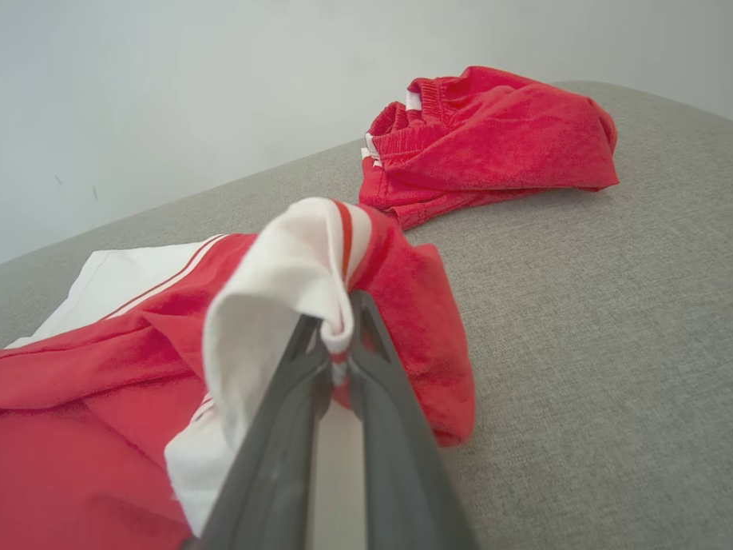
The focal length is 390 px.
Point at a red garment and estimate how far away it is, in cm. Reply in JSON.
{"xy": [504, 139], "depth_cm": 21.0}
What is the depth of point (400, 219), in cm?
23.3
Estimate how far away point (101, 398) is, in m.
0.169
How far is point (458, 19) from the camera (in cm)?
47.4
